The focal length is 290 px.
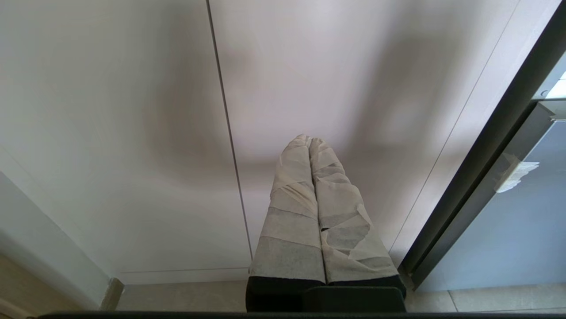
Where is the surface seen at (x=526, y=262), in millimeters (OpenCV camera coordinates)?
(768, 318, 892)

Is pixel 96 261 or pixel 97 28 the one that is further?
pixel 96 261

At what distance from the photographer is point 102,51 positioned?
0.425m

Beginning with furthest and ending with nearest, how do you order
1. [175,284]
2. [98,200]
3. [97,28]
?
[175,284]
[98,200]
[97,28]

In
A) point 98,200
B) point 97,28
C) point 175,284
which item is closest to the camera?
point 97,28

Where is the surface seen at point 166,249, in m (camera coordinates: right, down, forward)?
(-0.338, 0.261, 0.844)

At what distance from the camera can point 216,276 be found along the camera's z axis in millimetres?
1012

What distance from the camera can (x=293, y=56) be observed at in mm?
455

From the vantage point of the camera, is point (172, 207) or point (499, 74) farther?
point (172, 207)

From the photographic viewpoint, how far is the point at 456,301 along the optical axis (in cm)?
98.9

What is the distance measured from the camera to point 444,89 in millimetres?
522

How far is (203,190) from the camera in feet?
2.189

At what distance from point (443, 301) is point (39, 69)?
125.0cm

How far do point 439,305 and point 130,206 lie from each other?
103.1 centimetres

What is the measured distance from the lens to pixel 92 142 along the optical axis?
54.1 cm

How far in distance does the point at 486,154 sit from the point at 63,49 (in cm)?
82.1

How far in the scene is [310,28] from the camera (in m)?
0.427

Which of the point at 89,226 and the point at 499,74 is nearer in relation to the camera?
the point at 499,74

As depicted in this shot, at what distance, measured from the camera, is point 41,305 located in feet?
2.145

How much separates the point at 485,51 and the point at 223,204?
1.998 ft

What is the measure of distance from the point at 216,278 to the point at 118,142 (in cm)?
66.3

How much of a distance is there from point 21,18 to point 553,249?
131.2cm

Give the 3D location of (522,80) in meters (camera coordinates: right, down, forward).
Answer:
(0.445, -0.147, 0.529)
